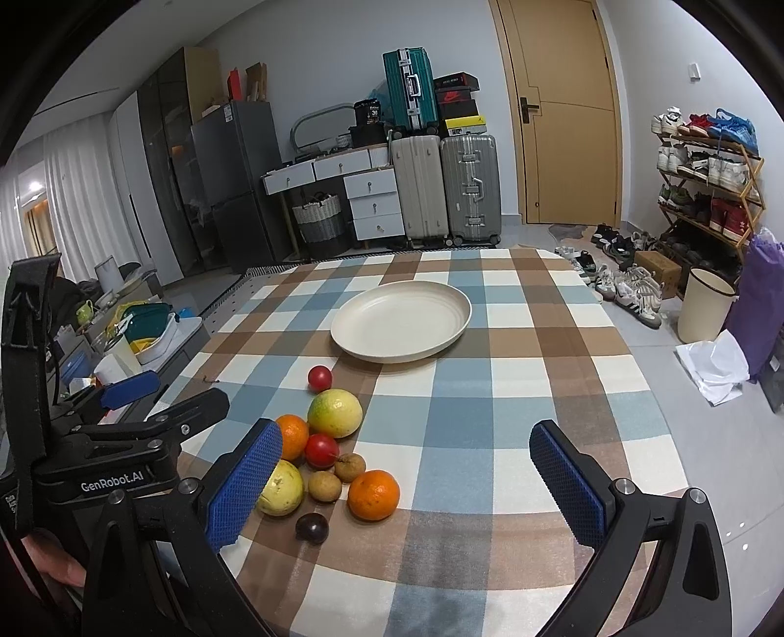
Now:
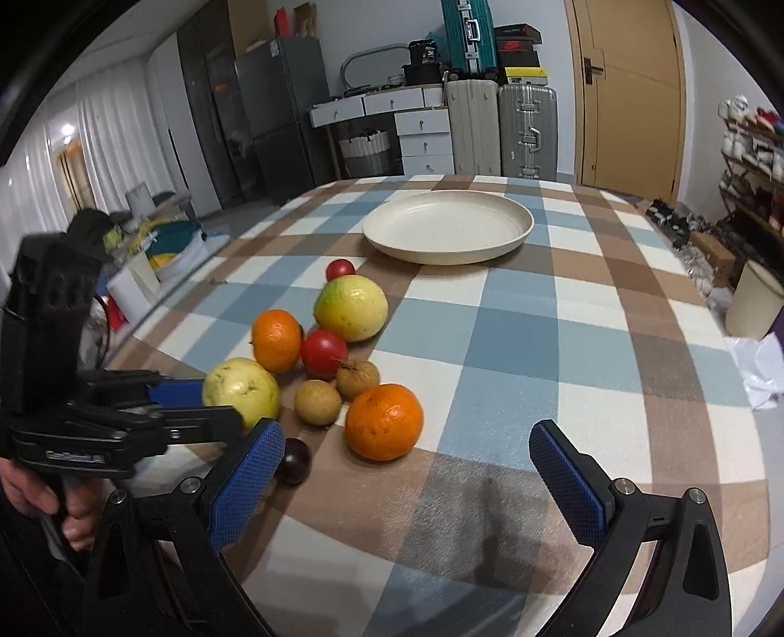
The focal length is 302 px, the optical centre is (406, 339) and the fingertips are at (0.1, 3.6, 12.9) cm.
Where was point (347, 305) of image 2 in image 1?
[333, 416]
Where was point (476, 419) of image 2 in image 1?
[435, 485]
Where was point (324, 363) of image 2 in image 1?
[323, 458]
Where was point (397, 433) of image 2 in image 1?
[384, 502]
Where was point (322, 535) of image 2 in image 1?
[344, 573]
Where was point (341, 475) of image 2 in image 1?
[349, 532]
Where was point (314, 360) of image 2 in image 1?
[316, 457]
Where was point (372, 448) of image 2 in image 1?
[368, 513]
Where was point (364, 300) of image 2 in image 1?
[345, 410]
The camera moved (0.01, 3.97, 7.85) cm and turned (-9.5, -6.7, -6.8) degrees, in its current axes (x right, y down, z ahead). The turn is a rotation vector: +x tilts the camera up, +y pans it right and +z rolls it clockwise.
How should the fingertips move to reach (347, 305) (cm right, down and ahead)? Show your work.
Same point in image 1: (333, 416)
Lens distortion: too large to triangulate
Depth by eye ≈ 19.6 cm
Right of the camera = (x - centre x) × depth / focal length = (347 - 406) × 19.6 / 302 = -3.8 cm
Down from the camera = (y - centre y) × depth / focal length = (305 - 339) × 19.6 / 302 = -2.2 cm
From the fingertips = (right, down, depth) - fingertips = (-3.8, -2.2, 19.6) - (0.1, 3.6, 12.9) = (-3.9, -5.8, 6.7) cm
Between the fingers? no
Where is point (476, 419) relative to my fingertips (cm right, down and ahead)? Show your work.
Same point in image 1: (435, 485)
Lens distortion: too large to triangulate
Depth by eye ≈ 16.7 cm
Right of the camera ≈ 4.1 cm
Down from the camera ≈ 4.6 cm
From the fingertips = (right, down, depth) - fingertips = (4.1, 4.6, 16.7) - (0.1, 3.6, 12.9) = (4.0, 1.0, 3.8) cm
Between the fingers? no
